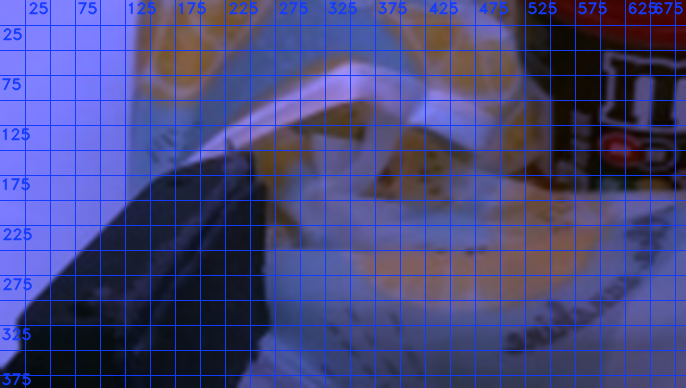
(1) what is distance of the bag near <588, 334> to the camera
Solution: 11.5 centimeters
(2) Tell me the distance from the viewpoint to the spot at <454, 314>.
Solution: 12.1 centimeters
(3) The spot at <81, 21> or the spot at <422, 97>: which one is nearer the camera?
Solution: the spot at <422, 97>
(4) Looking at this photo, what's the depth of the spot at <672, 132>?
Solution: 16.3 centimeters
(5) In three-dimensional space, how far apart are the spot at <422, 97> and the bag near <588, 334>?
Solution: 5.2 centimeters
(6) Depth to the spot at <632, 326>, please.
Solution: 11.4 centimeters
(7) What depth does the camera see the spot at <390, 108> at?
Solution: 14.6 centimeters
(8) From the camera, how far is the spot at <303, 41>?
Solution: 15.4 centimeters
